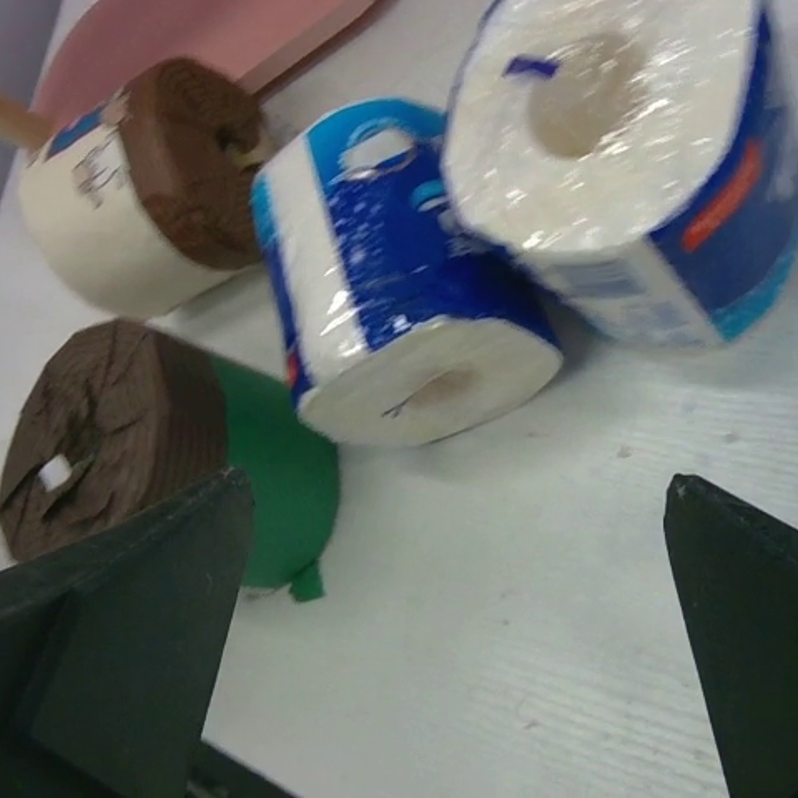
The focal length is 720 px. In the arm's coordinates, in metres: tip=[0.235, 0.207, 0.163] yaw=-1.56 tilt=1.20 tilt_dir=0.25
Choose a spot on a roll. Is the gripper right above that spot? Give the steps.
Roll: at (416, 328)
Going straight down, the gripper lands at: (677, 535)
Error right in the picture ≈ -0.056 m
Error up in the picture ≈ 0.066 m
Picture right, in the arm's axes = (cos(yaw), sin(yaw)) = (cos(-1.56), sin(-1.56)) = (0.011, -1.000)
Picture up, in the arm's axes = (-sin(yaw), cos(yaw)) = (1.000, 0.011)
Move = error right * picture right + error up * picture up = -0.056 * (0.011, -1.000) + 0.066 * (1.000, 0.011) = (0.065, 0.057) m
Target = tip + move = (0.235, 0.207) + (0.065, 0.057) = (0.300, 0.264) m
Distance to move = sqrt(0.065^2 + 0.057^2) = 0.086 m
Lined up (within 0.02 m)? 0.086 >= 0.02, so no
